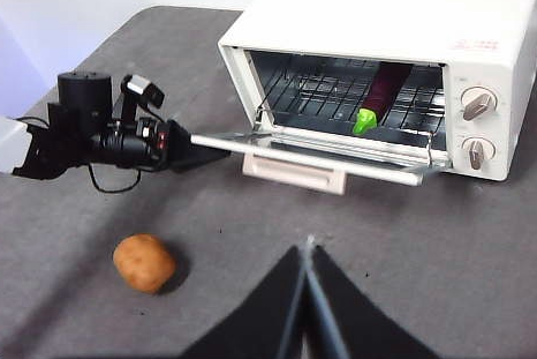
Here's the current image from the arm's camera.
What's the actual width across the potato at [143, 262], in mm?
77
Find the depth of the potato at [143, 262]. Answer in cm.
63.1
